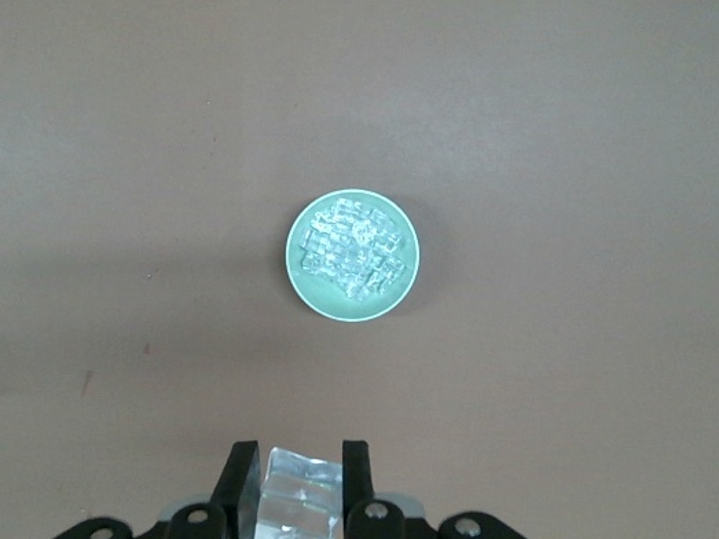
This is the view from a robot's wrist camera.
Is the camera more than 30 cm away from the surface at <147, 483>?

Yes.

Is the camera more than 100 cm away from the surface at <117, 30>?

No.

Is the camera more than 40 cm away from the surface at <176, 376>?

Yes.

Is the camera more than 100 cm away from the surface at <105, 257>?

No.

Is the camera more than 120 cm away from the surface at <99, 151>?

No.

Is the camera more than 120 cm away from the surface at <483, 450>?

No.

